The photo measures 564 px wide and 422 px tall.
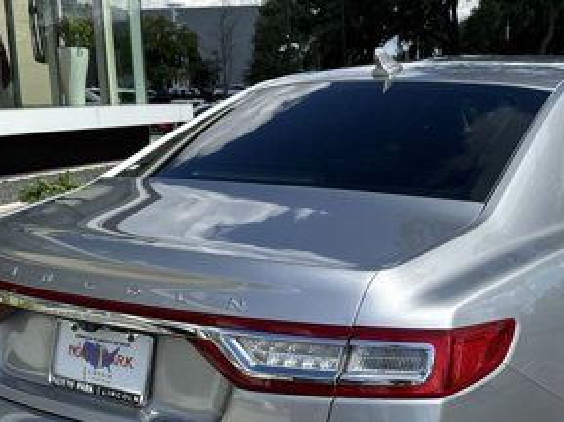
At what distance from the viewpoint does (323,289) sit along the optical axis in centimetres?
230

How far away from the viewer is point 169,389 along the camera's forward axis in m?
2.46

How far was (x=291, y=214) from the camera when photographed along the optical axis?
9.14 ft

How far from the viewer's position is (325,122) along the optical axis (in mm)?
3526

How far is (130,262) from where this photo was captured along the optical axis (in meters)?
2.57

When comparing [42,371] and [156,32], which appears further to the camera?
[156,32]

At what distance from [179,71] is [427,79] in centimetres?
7693

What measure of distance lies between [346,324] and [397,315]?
12 cm

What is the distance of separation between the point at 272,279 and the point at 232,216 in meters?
0.50

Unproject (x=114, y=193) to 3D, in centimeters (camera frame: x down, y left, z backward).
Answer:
(-5, 54, -333)

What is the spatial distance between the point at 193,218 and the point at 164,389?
561 mm

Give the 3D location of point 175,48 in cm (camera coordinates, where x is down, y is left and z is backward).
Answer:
(-1181, 764, -7510)

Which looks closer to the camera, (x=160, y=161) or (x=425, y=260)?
(x=425, y=260)

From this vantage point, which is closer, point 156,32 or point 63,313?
point 63,313

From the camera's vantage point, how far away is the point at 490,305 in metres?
2.38

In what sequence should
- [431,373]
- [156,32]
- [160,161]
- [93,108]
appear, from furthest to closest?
1. [156,32]
2. [93,108]
3. [160,161]
4. [431,373]

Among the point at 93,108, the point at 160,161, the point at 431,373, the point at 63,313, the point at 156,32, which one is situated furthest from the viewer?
the point at 156,32

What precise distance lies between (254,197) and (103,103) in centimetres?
1446

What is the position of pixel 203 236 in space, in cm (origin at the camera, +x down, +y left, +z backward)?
(7, 20, -266)

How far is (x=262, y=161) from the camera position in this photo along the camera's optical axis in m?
3.38

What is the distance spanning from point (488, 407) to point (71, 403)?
1.08 metres

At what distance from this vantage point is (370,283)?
2.29 meters

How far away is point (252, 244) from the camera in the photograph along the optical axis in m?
2.56
